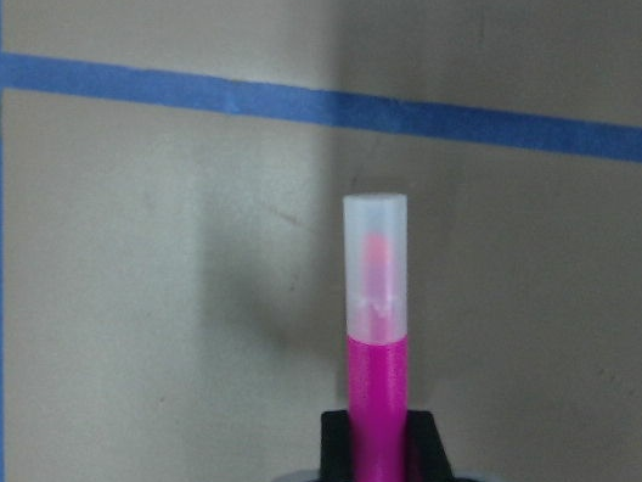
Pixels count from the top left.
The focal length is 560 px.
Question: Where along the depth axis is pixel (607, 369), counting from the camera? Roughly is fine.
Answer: Roughly 181 millimeters.

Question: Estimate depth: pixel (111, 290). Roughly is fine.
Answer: Roughly 177 millimeters.

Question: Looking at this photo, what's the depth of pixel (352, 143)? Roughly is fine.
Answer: Roughly 167 millimeters.

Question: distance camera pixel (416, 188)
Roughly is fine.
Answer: Roughly 170 millimeters.

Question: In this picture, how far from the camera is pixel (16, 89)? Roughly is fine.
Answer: Roughly 165 millimeters.

